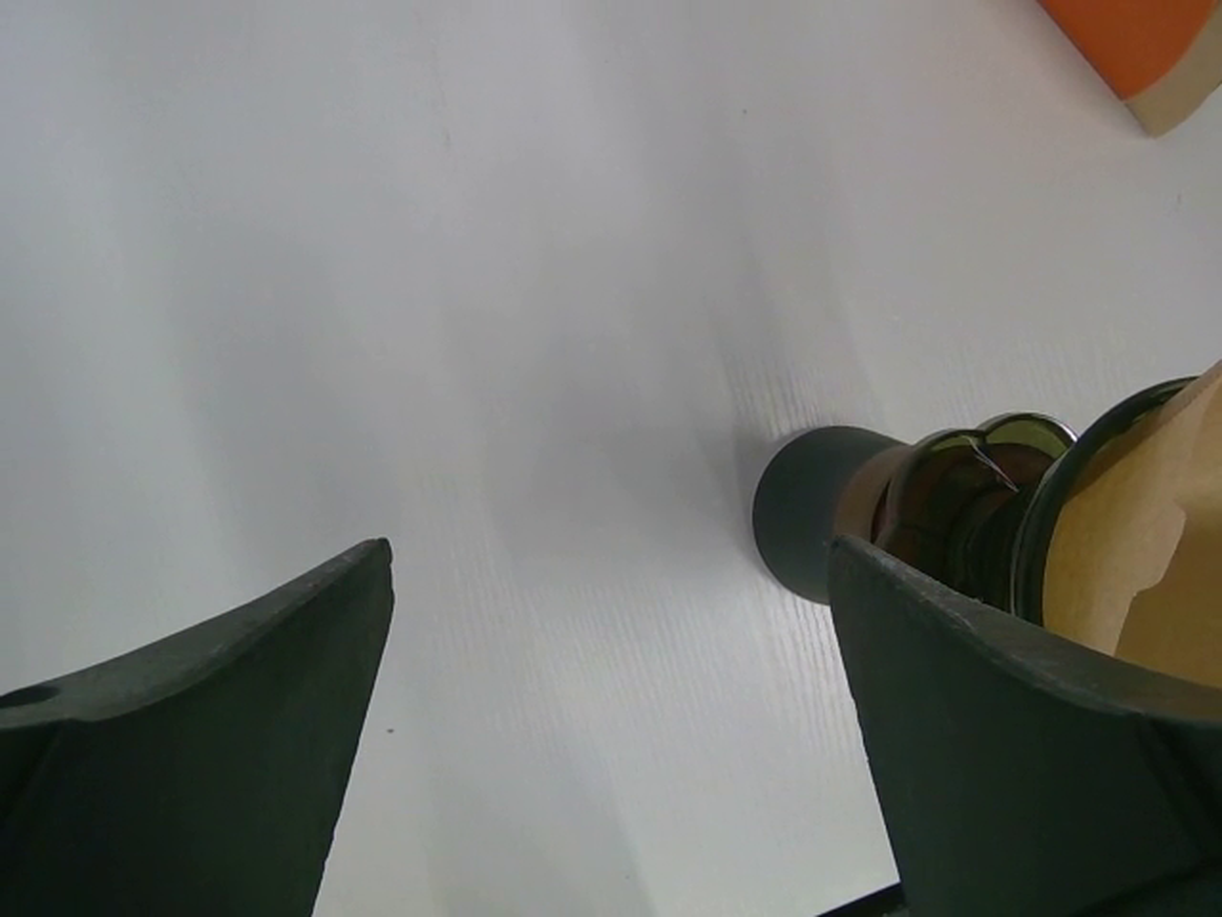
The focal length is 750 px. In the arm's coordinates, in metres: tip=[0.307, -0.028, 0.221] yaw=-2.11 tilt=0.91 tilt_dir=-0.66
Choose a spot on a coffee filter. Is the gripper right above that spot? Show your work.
Coffee filter: pixel (1165, 526)
Spot straight below the gripper: (547, 511)
Error right in the image ≈ 0.115 m
Error up in the image ≈ 0.004 m
Image right, in the arm's axes = (cos(yaw), sin(yaw)) = (cos(-2.11), sin(-2.11)) = (-0.513, -0.858)
Image up, in the arm's axes = (-sin(yaw), cos(yaw)) = (0.858, -0.513)
Move = error right * image right + error up * image up = 0.115 * (-0.513, -0.858) + 0.004 * (0.858, -0.513) = (-0.056, -0.101) m
Goal = tip + move = (0.307, -0.028) + (-0.056, -0.101) = (0.251, -0.129) m
Length of the move = sqrt((-0.056)^2 + (-0.101)^2) = 0.115 m
Lined up (within 0.02 m)? 0.115 >= 0.02, so no
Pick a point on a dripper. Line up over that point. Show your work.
Dripper: pixel (946, 501)
Spot straight below the gripper: (547, 511)
Error right in the image ≈ 0.117 m
Error up in the image ≈ 0.007 m
Image right, in the arm's axes = (cos(yaw), sin(yaw)) = (cos(-2.11), sin(-2.11)) = (-0.513, -0.858)
Image up, in the arm's axes = (-sin(yaw), cos(yaw)) = (0.858, -0.513)
Move = error right * image right + error up * image up = 0.117 * (-0.513, -0.858) + 0.007 * (0.858, -0.513) = (-0.054, -0.104) m
Goal = tip + move = (0.307, -0.028) + (-0.054, -0.104) = (0.253, -0.132) m
Length of the move = sqrt((-0.054)^2 + (-0.104)^2) = 0.117 m
Lined up to begin with (within 0.02 m)? 0.117 >= 0.02, so no
